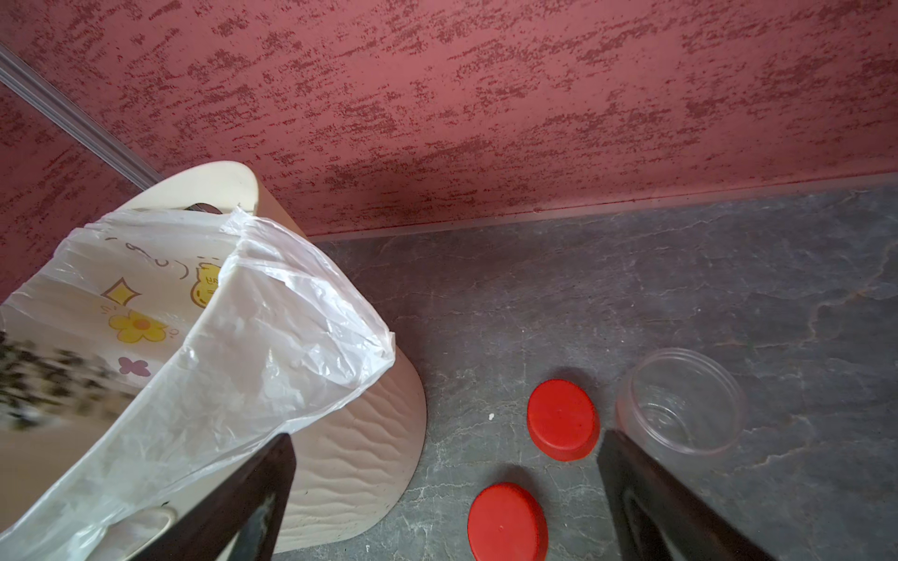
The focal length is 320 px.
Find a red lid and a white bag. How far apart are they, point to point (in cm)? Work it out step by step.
Red lid: at (562, 419), depth ≈ 31.0 cm
White bag: at (285, 347), depth ≈ 16.3 cm
Difference in the image plane ≈ 22.2 cm
Depth difference = 31.0 − 16.3 = 14.7 cm
Straight-line distance = √(difference in the image plane² + depth difference²) = √(22.2² + 14.7²) = 26.6 cm
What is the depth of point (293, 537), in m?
0.240
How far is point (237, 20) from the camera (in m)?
0.379
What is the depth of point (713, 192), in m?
0.416
